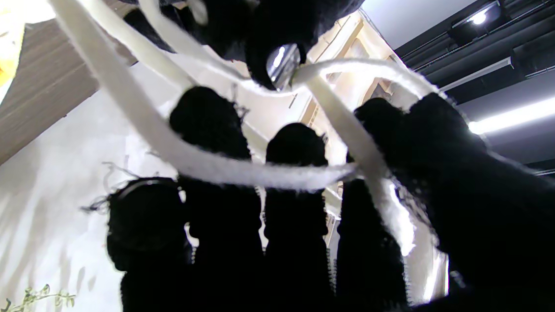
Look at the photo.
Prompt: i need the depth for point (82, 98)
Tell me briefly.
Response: Somewhere near 39 cm.

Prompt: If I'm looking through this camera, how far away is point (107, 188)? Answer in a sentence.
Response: Point (107, 188) sits about 39 cm away.

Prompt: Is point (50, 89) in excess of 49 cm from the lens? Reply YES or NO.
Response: NO

